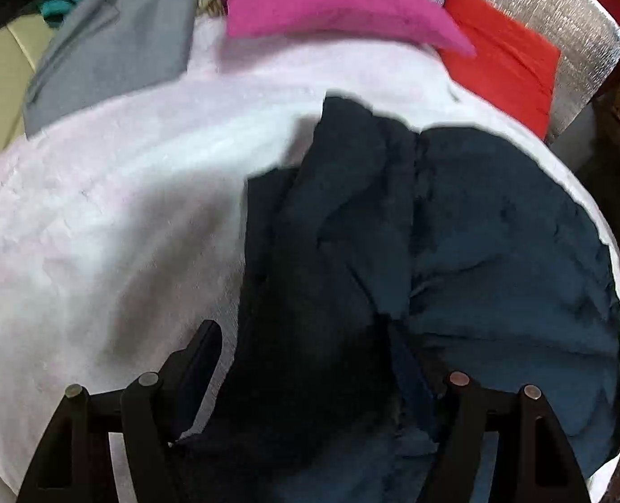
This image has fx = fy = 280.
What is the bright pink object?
It looks like a pink cushion or a piece of pink fabric.

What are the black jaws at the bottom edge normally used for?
They are used for gripping and picking up objects.

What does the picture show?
Two black gripper jaws are over a dark, crumpled piece of clothing on a white cloth, with grey, pink, red and silvery items behind it.

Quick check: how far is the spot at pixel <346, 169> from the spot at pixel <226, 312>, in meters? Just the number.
0.107

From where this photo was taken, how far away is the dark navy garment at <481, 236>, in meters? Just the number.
0.142

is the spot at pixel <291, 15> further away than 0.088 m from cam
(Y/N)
Y.

